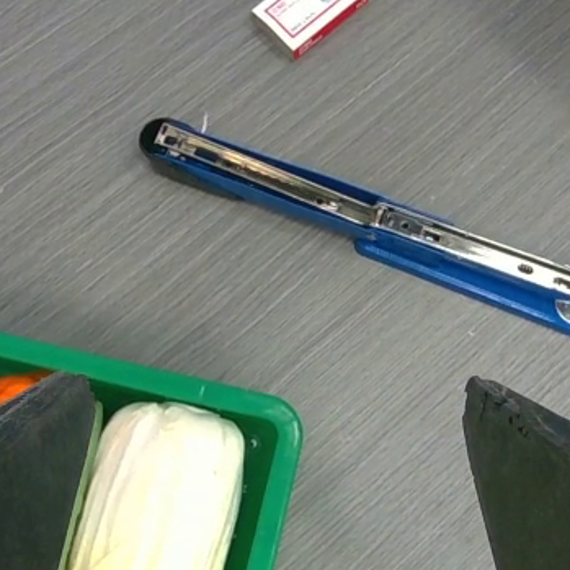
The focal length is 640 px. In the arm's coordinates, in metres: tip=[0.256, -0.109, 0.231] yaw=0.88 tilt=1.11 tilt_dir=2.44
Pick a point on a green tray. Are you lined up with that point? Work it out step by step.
Green tray: pixel (273, 430)
Spot straight below the gripper: (276, 425)
Gap right in the picture ≈ -0.001 m
Gap up in the picture ≈ -0.002 m
Picture right, in the arm's axes = (cos(yaw), sin(yaw)) = (cos(0.88), sin(0.88)) = (0.637, 0.771)
Picture up, in the arm's axes = (-sin(yaw), cos(yaw)) = (-0.771, 0.637)
Move = gap right * picture right + gap up * picture up = -0.001 * (0.637, 0.771) + (-0.002) * (-0.771, 0.637) = (0.001, -0.002) m
Goal = tip + move = (0.256, -0.109) + (0.001, -0.002) = (0.257, -0.111) m
Length of the move = sqrt(0.001^2 + (-0.002)^2) = 0.002 m
Lined up (within 0.02 m)? 0.002 < 0.02, so yes
